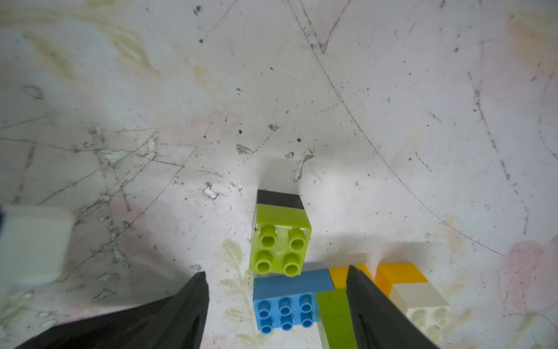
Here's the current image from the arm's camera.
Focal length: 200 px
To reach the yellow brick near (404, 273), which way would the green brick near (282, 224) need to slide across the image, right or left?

right

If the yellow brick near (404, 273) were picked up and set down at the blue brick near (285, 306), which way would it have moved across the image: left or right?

left

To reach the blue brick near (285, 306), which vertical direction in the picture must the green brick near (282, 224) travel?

down

